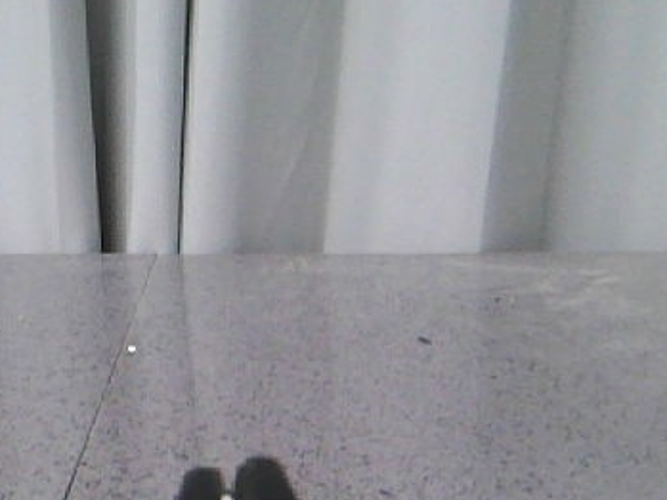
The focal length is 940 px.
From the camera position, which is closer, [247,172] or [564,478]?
[564,478]

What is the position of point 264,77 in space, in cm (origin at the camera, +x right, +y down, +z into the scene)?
(-5.0, -12.5, 68.3)

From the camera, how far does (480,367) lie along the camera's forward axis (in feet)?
1.625

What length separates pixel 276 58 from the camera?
0.684 meters

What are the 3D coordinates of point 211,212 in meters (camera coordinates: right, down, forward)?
(-0.091, -0.028, 0.697)

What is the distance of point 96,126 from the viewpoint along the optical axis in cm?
68.9

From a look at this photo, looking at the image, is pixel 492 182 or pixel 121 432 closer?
pixel 121 432

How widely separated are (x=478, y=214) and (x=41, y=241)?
32.8 centimetres

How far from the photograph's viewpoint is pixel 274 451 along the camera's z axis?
0.395m

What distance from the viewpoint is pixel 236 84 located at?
67.3 centimetres

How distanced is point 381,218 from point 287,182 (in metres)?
0.077

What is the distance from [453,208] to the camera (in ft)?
2.360

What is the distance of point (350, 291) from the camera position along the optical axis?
2.034 ft

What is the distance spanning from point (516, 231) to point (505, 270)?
0.239 ft

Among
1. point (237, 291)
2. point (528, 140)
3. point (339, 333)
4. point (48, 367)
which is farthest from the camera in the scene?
point (528, 140)

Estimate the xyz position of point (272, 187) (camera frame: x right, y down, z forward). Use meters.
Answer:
(-0.046, -0.047, 0.711)

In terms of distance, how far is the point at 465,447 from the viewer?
0.406 metres

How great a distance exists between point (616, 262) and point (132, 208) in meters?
0.351

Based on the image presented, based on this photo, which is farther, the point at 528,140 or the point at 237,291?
the point at 528,140

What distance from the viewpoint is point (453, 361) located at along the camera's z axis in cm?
50.3

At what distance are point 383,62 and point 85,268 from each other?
0.859ft

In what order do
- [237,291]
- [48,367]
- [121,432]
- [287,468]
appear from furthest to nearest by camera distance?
[237,291] → [48,367] → [121,432] → [287,468]

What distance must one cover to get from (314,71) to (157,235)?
16.8 cm
